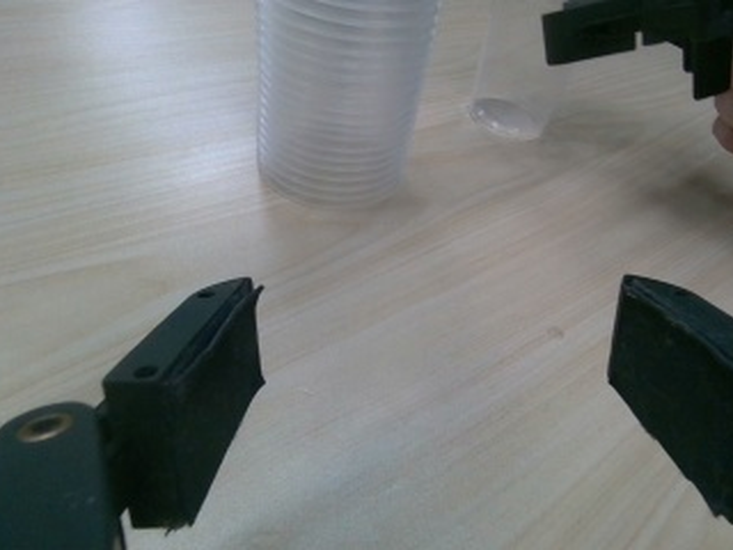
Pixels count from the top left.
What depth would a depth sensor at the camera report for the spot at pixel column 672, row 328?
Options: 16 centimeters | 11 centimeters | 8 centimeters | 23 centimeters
8 centimeters
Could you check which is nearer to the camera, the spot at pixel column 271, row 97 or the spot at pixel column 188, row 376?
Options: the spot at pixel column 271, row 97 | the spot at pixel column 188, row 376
the spot at pixel column 188, row 376
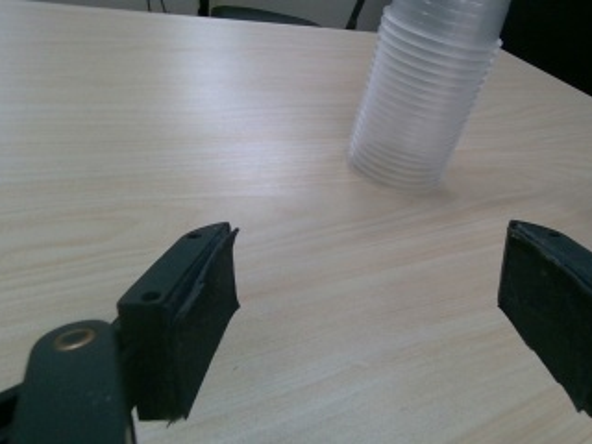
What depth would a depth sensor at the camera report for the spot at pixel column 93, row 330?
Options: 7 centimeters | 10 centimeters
7 centimeters
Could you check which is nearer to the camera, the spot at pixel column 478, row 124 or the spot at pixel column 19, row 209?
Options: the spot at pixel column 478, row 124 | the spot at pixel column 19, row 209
the spot at pixel column 19, row 209
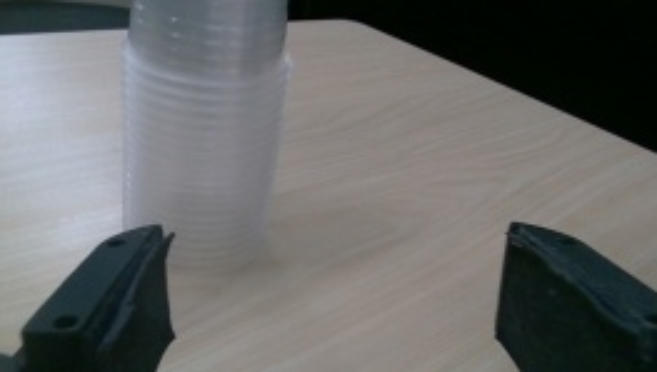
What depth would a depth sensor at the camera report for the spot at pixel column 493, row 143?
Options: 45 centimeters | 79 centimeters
45 centimeters
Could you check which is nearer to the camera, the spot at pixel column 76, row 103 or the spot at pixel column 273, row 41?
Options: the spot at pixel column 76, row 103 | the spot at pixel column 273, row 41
the spot at pixel column 273, row 41
